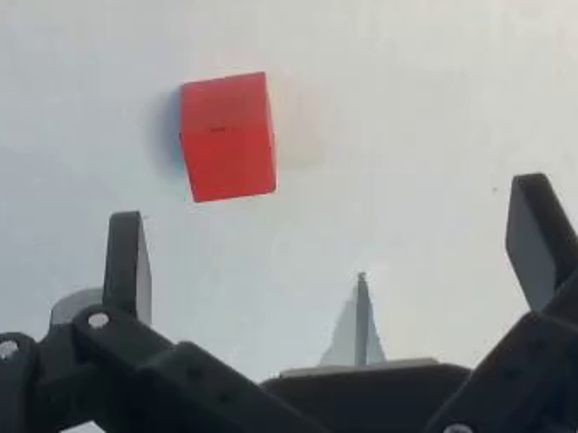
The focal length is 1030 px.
Operator: How wide is the red block where the fingers would close on it (centimetres)? Round it. Reply in plain English.
Robot: Best guess: 5 centimeters.
